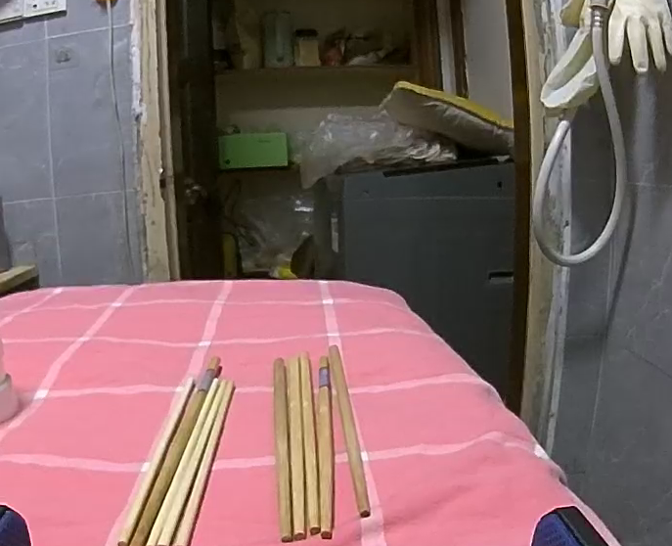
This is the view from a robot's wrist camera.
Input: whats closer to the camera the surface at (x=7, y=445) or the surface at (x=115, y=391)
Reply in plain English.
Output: The nearer one is the surface at (x=7, y=445).
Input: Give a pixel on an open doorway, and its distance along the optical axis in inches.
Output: (x=330, y=74), 89.4in
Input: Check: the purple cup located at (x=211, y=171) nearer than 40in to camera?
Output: This photo doesn't show any purple cup.
